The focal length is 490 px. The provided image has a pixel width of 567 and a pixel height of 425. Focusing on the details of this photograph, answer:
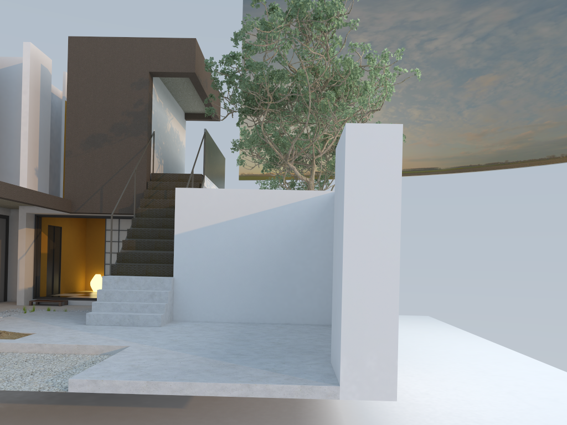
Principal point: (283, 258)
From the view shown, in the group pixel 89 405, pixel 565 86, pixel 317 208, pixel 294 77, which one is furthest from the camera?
pixel 565 86

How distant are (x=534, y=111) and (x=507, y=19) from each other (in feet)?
12.7

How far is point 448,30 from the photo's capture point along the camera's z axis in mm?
19988

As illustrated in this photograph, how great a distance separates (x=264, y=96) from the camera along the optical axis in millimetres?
10503

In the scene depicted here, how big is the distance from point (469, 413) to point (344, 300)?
2.95 metres

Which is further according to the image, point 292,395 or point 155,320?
point 155,320

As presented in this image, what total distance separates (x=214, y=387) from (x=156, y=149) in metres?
8.13

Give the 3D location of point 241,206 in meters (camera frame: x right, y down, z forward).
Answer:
(-0.71, -0.87, 8.21)

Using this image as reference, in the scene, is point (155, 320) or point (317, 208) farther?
point (317, 208)

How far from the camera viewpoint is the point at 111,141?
1041cm

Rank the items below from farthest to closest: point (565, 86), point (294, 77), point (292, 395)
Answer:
1. point (565, 86)
2. point (294, 77)
3. point (292, 395)

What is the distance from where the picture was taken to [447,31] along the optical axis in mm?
19996

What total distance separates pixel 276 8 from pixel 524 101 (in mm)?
13656

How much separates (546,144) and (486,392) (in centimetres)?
1401

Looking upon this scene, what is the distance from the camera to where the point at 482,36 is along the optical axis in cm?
1927

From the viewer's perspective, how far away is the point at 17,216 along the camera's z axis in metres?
11.6

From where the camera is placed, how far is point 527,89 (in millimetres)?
18173

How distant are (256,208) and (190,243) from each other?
1.25 metres

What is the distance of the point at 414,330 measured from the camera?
13194 millimetres

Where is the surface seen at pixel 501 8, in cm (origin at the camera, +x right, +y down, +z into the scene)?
(841, -964, 1883)

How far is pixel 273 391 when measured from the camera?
4168 millimetres

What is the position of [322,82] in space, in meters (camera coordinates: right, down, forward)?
(0.74, -3.33, 9.26)
